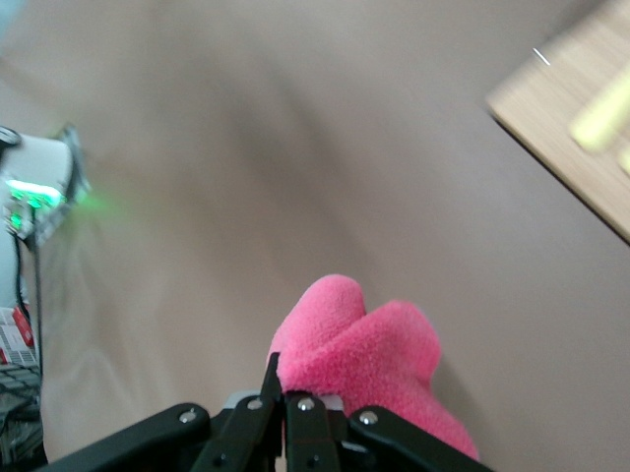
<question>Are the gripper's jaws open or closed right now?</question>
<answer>Closed on something soft</answer>
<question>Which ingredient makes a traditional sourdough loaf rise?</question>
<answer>Sourdough starter</answer>
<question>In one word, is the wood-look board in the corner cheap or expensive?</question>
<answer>Unknown</answer>
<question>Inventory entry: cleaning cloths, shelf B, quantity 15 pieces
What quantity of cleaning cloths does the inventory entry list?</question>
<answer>15 pieces</answer>
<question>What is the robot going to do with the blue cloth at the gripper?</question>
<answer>The cloth at the gripper is pink, not blue, and the photo doesn't show what will be done with it.</answer>
<question>How far off is the fabric at (366, 366) from whoever took this picture?</question>
<answer>5.4 inches</answer>
